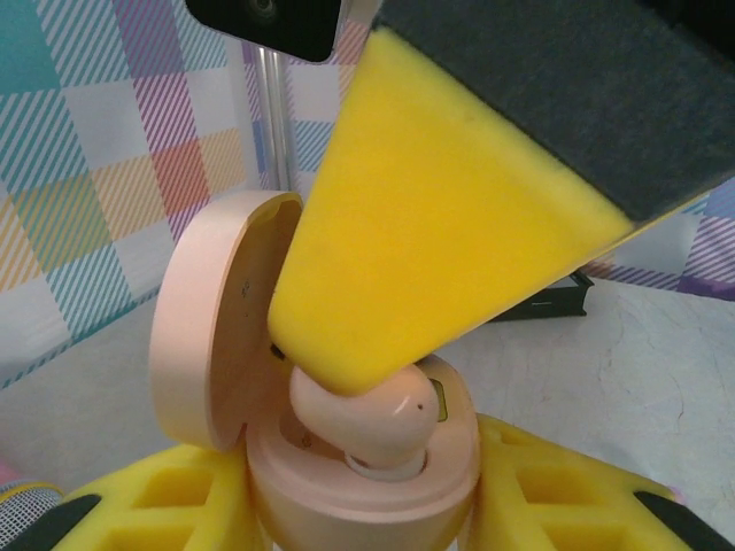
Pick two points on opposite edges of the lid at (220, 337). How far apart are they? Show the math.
Actual size ≈ 3.5 cm
Edges: (213, 447), (231, 195)
Size in pixels = √((231 - 213)² + (447 - 195)²) = 253 px
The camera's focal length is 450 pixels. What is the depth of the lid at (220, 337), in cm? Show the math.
Distance = focal length · actual size / size in pixels = 450 · 3.5 / 253 = 6.2 cm
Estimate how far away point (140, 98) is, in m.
0.55
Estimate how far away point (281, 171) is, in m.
0.81
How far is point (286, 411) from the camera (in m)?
0.07
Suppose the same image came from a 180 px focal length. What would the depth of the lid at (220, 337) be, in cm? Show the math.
Distance = focal length · actual size / size in pixels = 180 · 3.5 / 253 = 2.5 cm
